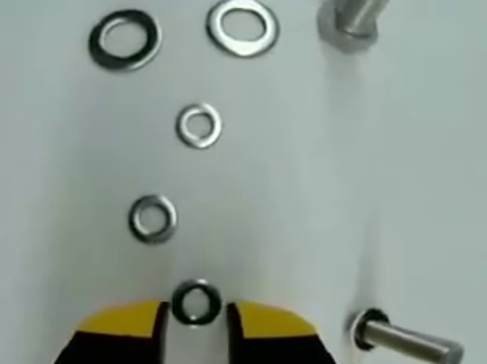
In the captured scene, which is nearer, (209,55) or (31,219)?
(31,219)

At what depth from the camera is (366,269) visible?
5.44 inches

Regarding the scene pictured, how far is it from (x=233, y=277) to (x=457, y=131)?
0.142 m

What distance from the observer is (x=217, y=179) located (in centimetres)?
13.6

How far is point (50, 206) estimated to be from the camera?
0.123 metres

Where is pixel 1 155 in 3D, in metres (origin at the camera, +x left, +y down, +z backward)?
(0.107, -0.010, -0.123)

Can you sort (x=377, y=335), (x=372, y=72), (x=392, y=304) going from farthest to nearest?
(x=372, y=72), (x=392, y=304), (x=377, y=335)

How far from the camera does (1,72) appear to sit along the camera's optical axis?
0.130 meters

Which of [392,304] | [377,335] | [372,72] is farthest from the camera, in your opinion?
[372,72]

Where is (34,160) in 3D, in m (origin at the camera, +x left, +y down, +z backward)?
(0.089, -0.008, -0.125)

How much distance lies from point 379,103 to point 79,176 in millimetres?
143

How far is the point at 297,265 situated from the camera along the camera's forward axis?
13.4 cm

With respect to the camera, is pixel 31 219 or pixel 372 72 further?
pixel 372 72

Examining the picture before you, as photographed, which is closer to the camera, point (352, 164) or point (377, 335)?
point (377, 335)

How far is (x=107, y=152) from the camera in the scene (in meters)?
0.131

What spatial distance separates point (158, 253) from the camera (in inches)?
4.99

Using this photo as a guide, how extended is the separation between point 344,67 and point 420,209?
0.256 ft

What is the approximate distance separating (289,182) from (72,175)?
90 millimetres

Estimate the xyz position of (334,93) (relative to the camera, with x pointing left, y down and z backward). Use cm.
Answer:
(-4.4, -4.1, -15.2)

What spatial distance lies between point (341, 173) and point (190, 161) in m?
0.065

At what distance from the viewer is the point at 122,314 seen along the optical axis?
8.8 centimetres

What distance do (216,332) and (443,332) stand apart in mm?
115

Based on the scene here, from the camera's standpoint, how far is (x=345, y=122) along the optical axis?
0.150m
